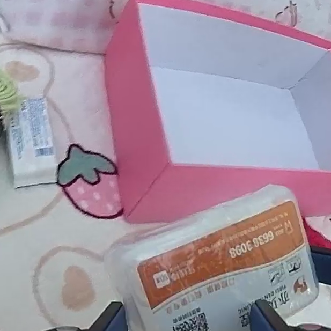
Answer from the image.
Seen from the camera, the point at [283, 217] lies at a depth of 0.164 meters.
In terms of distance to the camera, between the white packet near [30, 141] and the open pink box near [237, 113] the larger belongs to the open pink box.
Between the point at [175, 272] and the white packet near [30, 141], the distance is 0.250 meters.
